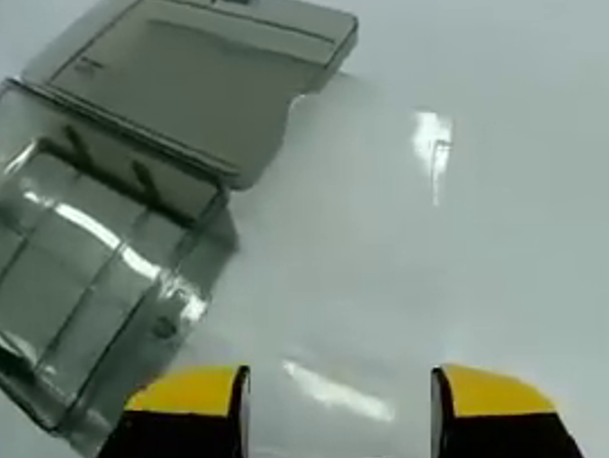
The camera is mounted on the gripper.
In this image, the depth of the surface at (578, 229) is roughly 8.2 inches.
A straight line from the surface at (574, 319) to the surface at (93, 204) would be 9.5 inches long.
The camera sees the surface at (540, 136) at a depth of 9.4 inches.
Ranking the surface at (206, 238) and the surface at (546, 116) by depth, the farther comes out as the surface at (546, 116).
